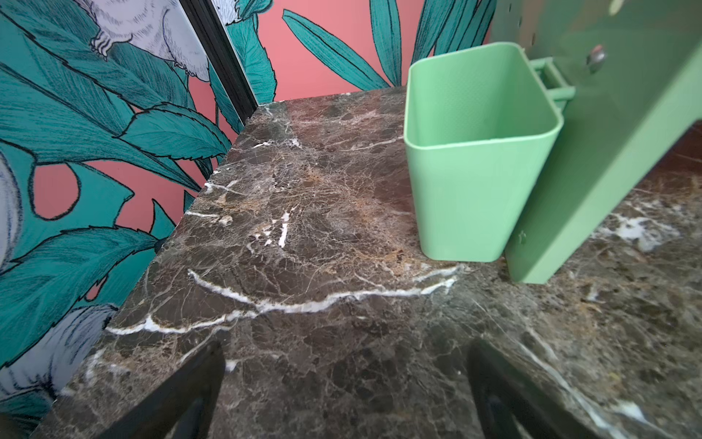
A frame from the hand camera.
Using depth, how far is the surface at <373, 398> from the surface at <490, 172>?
about 5.1 in
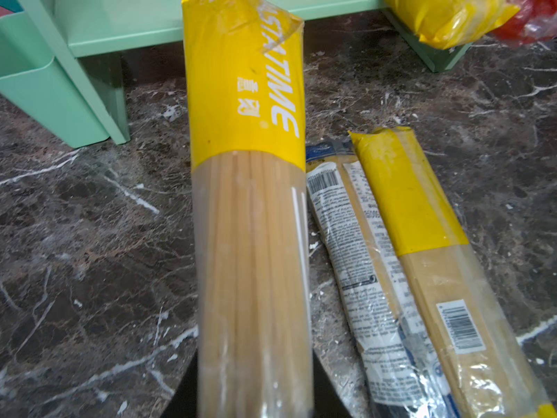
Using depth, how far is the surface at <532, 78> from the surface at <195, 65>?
about 22.8 in
